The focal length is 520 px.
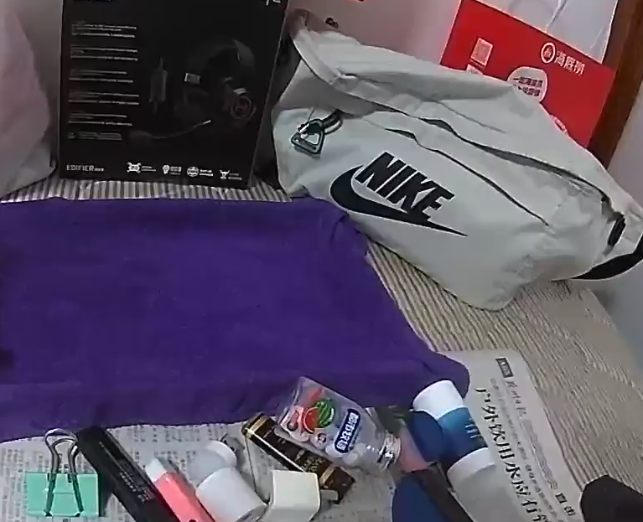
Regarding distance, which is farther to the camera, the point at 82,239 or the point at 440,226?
the point at 440,226

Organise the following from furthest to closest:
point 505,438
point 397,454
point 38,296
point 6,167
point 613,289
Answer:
1. point 613,289
2. point 6,167
3. point 505,438
4. point 38,296
5. point 397,454

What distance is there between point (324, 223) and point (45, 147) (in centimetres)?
29.3

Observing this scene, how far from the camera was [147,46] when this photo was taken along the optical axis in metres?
0.437

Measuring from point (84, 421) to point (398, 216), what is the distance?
1.159ft

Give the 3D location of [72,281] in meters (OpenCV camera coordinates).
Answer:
(-0.194, 0.014, 0.371)

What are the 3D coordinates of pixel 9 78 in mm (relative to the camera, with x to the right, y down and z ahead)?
(-248, -164, 355)

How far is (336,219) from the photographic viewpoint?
0.491m

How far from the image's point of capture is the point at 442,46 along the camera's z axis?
0.631m

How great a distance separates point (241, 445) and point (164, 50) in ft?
1.179

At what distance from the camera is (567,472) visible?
377 mm

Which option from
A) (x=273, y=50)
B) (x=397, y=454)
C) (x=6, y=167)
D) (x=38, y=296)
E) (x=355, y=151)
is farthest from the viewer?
(x=355, y=151)

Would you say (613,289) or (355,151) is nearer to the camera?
(355,151)

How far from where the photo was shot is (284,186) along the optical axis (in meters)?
0.577

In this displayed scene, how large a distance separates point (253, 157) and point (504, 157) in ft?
0.865

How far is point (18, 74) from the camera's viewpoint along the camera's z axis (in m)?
0.367

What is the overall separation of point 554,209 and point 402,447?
10.80 inches

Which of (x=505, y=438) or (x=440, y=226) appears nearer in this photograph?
(x=505, y=438)

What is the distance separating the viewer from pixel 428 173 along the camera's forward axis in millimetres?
492

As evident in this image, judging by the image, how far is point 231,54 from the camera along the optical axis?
47.0cm

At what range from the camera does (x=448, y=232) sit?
1.621 feet

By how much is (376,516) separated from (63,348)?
241 millimetres

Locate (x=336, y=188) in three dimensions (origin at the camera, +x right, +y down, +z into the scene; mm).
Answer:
(17, -75, 531)
